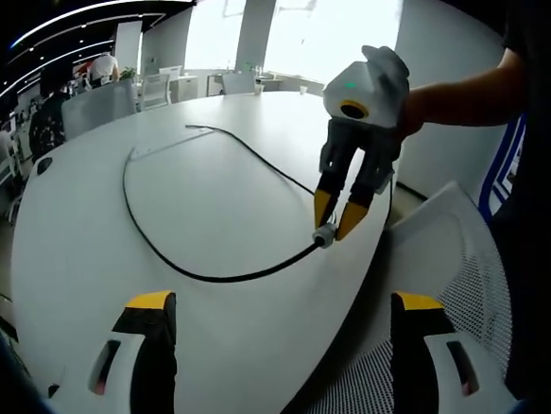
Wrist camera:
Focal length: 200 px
Please compare pixel (429, 152) and pixel (257, 165) and say which is nearer to the camera.
A. pixel (429, 152) B. pixel (257, 165)
B
What's nearer the camera in this picture, pixel (127, 205) or pixel (339, 339)?
A. pixel (339, 339) B. pixel (127, 205)
A
Estimate the camera's range to pixel (336, 322).
A. 10.0 centimetres B. 21.1 centimetres C. 44.3 centimetres D. 4.7 centimetres
B
What's the distance from my viewpoint to pixel (241, 188)?
A. 22.2 centimetres B. 12.6 centimetres C. 39.3 centimetres D. 69.6 centimetres
C
depth of pixel (141, 293)
A. 165.5 centimetres B. 81.3 centimetres C. 40.0 centimetres D. 19.6 centimetres
D
